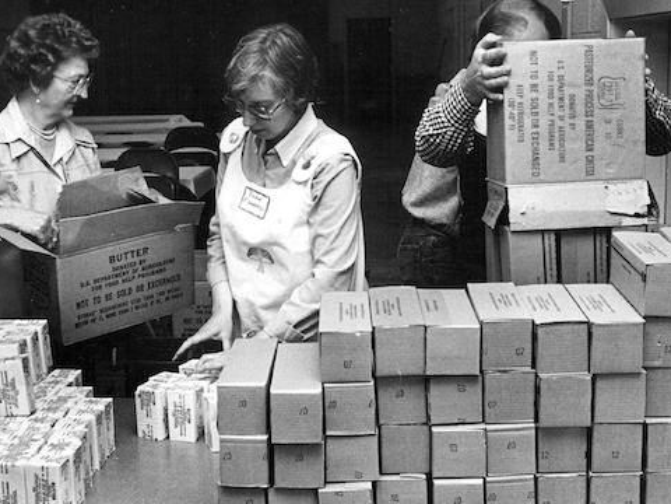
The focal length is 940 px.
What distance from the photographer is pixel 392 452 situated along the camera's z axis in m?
1.89

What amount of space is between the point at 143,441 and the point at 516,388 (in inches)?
39.8

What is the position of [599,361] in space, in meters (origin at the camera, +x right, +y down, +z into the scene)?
(0.52, 0.22, 1.86)

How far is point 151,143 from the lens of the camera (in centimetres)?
457

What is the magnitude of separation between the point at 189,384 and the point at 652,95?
138 centimetres

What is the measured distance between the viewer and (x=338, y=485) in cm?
188

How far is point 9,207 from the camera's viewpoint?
282cm

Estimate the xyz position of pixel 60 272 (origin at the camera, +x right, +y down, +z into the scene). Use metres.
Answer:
(-0.77, 0.06, 2.63)

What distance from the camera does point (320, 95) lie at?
383 centimetres

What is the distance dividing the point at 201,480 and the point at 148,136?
255 cm

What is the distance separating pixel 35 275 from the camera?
2792 mm

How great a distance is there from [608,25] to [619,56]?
170 cm

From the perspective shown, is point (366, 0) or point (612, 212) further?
point (366, 0)

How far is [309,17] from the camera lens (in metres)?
3.83

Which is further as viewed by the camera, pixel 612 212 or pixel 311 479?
pixel 612 212

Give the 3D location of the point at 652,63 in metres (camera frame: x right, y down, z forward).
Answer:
(1.17, -0.70, 3.50)

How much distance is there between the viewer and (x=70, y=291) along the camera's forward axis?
8.77ft

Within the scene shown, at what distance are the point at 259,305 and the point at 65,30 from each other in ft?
3.53

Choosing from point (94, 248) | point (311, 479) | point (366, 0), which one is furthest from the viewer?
point (366, 0)

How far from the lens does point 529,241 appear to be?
2.22 m

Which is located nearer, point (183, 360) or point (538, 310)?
point (538, 310)

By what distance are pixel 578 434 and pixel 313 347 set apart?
1.91ft

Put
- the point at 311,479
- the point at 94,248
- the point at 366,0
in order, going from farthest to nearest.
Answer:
the point at 366,0, the point at 94,248, the point at 311,479
